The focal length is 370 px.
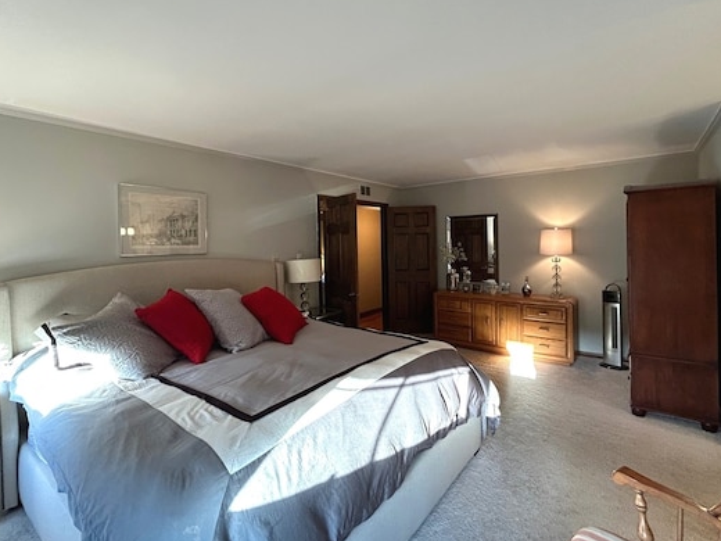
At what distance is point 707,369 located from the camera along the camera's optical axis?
2942mm

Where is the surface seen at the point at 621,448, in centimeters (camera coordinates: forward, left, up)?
(272, -181, -122)

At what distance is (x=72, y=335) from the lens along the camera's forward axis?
2.07 metres

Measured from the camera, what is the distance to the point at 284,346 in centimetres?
272

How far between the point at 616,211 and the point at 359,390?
13.7ft

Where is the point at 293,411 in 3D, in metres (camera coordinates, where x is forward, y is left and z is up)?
(1.64, 0.29, -0.60)

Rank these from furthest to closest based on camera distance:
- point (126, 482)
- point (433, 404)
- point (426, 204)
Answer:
point (426, 204)
point (433, 404)
point (126, 482)

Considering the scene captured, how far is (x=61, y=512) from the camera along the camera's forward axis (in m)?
1.65

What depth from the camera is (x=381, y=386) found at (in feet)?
6.35

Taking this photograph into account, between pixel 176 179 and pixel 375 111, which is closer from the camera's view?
pixel 375 111

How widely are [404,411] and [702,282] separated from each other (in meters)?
2.63

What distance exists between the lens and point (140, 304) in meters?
2.82

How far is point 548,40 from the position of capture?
1.67 meters

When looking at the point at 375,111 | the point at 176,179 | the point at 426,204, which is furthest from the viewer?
the point at 426,204

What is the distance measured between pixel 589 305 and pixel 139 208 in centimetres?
499

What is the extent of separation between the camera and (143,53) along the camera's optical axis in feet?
5.47

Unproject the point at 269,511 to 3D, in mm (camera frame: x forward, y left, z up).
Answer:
(1244, 294, -767)

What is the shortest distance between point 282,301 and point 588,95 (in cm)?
266

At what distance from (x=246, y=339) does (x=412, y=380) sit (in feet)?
4.13

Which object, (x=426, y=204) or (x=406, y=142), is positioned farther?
(x=426, y=204)

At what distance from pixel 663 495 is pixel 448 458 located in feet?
3.91

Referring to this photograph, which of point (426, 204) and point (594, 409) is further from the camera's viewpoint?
point (426, 204)

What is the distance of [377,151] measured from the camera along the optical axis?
372 centimetres
